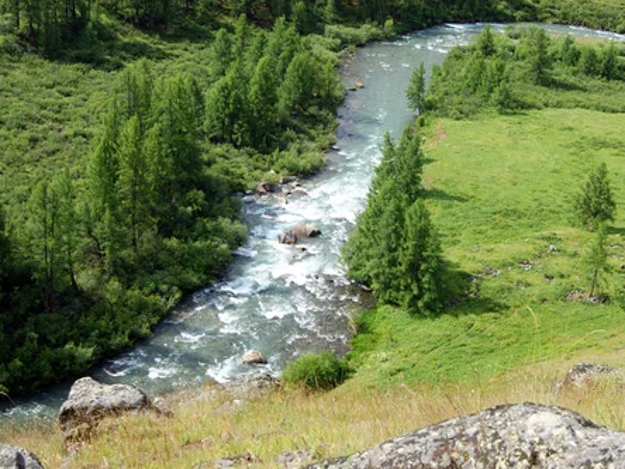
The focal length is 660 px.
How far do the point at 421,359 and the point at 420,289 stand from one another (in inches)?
271

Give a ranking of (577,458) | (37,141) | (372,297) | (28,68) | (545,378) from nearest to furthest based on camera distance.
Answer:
(577,458) → (545,378) → (372,297) → (37,141) → (28,68)

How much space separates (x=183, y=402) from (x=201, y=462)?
9549mm

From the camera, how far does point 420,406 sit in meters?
10.2

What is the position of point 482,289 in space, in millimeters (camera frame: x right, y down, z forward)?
(12251, 3967, 47107)

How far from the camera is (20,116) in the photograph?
68.8 m

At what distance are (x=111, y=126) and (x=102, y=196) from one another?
8974mm

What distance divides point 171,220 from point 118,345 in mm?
15212

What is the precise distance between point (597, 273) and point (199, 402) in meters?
36.4

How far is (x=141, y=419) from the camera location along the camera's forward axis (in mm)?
14341

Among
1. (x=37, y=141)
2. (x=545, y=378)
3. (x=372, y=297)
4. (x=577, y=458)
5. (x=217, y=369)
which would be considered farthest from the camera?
(x=37, y=141)

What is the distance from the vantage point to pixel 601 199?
55634 millimetres

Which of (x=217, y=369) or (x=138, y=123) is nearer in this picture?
(x=217, y=369)

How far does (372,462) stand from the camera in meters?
6.87

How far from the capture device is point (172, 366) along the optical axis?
133ft

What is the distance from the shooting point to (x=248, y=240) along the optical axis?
55597 millimetres

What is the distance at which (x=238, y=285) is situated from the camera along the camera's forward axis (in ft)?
162

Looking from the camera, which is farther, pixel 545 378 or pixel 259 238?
pixel 259 238

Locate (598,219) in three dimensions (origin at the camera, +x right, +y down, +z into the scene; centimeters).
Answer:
(2463, -133, 5545)

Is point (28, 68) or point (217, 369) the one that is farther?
point (28, 68)

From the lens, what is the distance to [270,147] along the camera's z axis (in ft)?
240

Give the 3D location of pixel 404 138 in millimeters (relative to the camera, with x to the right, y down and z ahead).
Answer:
(8393, -8709, 59665)

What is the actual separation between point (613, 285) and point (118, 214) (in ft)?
118
